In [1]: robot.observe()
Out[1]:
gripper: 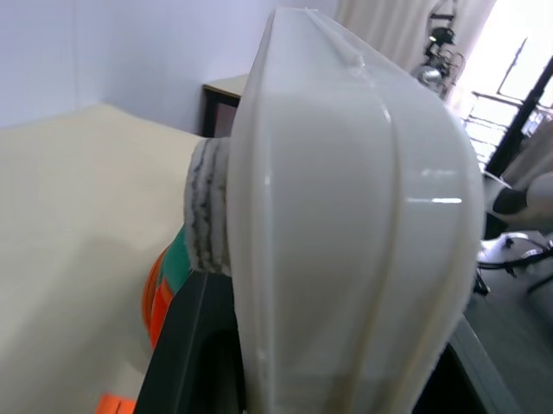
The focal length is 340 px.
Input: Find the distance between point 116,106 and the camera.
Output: Roughly 81.5 cm
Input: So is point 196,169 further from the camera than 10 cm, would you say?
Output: No
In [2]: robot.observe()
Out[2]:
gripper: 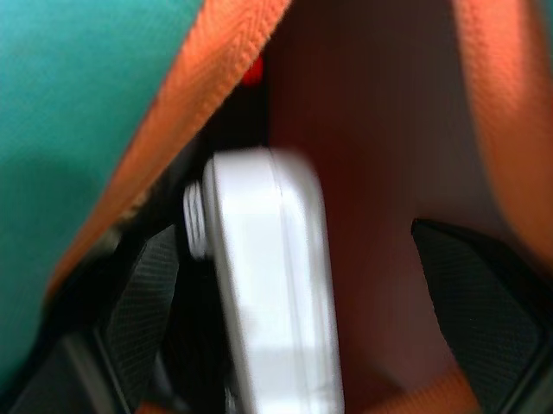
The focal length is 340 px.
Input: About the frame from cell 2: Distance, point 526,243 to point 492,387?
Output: Roughly 2.9 cm
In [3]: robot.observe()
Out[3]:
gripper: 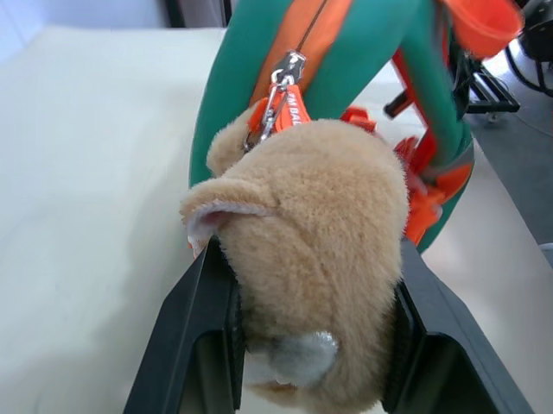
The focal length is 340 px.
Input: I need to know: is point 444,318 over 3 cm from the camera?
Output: Yes
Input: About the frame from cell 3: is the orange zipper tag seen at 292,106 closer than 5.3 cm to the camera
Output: No
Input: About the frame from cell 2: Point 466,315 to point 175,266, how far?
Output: Roughly 7.0 cm
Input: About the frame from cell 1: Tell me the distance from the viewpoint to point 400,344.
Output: Roughly 6.2 cm
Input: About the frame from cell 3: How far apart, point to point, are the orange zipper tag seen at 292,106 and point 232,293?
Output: Roughly 7.7 cm
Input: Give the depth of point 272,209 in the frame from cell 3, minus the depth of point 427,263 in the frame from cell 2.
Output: -2.7 cm
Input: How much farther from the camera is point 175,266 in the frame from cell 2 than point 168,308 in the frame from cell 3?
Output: 2.3 cm
